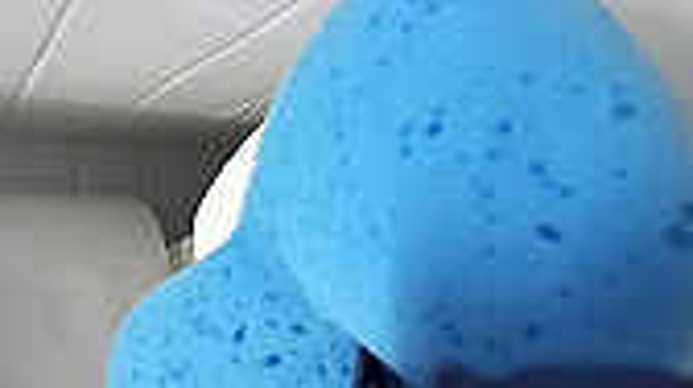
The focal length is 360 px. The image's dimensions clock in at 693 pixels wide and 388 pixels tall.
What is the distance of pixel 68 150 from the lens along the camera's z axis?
0.501 meters
